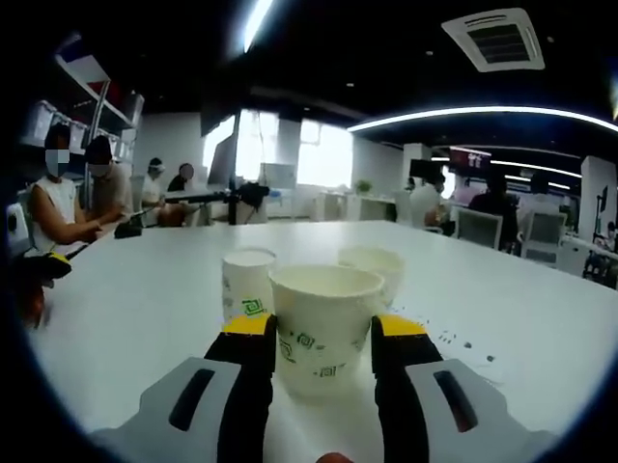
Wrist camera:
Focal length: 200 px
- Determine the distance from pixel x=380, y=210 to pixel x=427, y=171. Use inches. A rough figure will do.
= 48
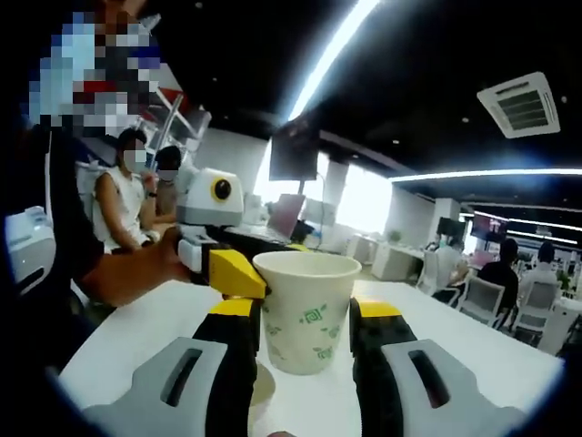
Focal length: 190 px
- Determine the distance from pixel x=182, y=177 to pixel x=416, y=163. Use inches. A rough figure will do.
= 196
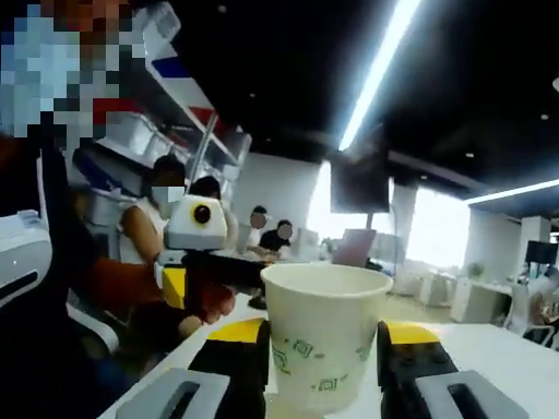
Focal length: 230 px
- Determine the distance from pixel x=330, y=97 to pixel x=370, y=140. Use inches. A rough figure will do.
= 87
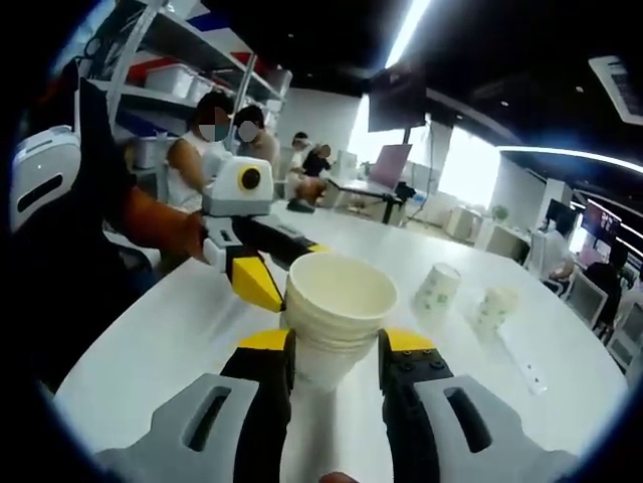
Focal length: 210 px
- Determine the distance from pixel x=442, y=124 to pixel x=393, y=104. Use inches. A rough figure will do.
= 183
